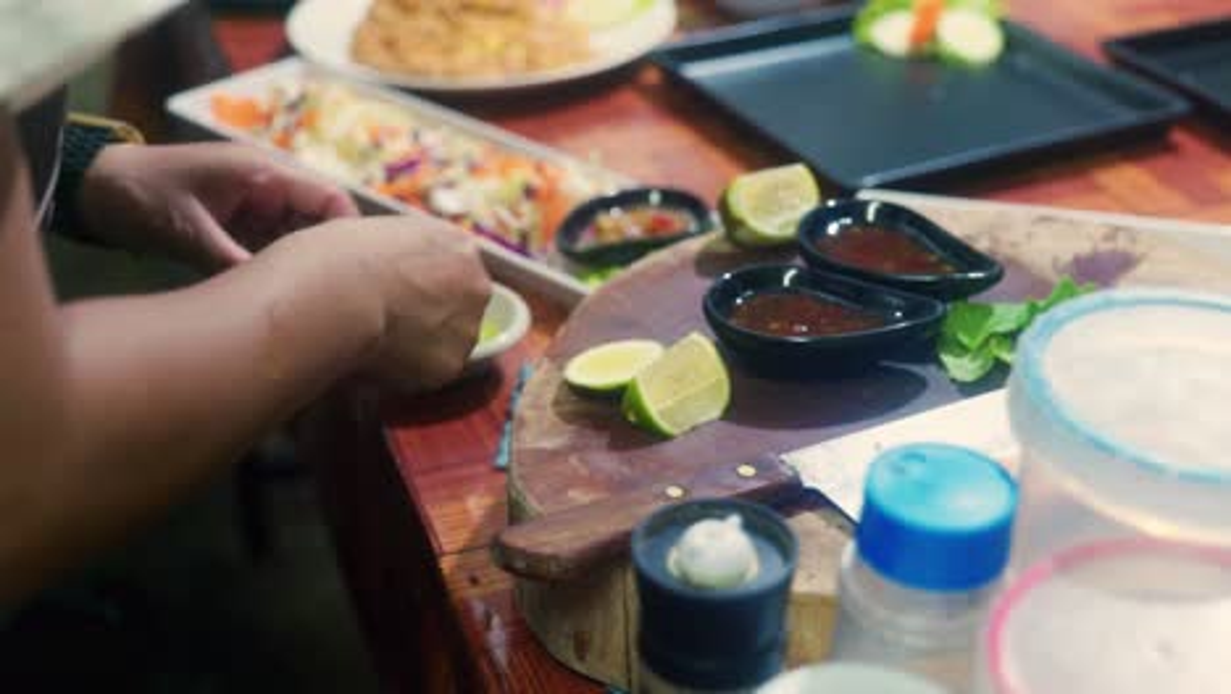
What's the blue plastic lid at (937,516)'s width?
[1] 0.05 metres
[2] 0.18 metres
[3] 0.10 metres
1
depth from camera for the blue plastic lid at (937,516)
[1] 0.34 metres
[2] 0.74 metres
2
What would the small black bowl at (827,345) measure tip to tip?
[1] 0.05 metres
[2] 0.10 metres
2
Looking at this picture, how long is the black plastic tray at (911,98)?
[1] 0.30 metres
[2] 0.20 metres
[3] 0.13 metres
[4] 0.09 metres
1
